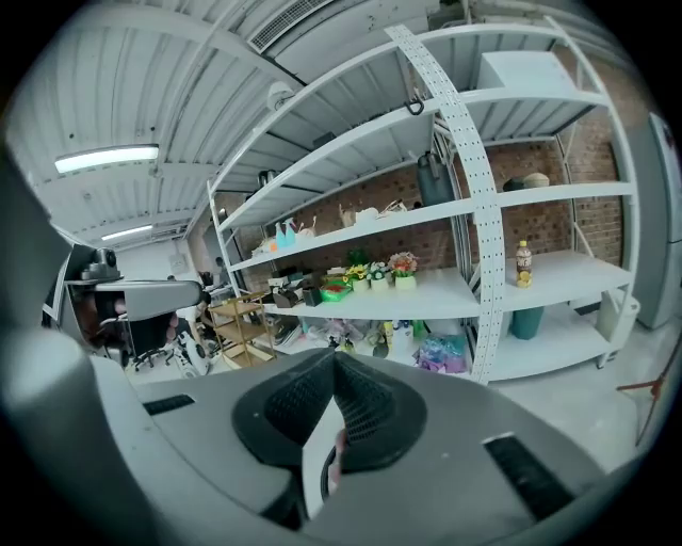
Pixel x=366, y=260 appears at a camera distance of 118.5 centimeters.
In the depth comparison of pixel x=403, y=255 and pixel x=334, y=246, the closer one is pixel x=403, y=255.
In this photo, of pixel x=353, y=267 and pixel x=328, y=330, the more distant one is pixel x=328, y=330.
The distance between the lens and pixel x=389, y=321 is 102.0 centimeters.
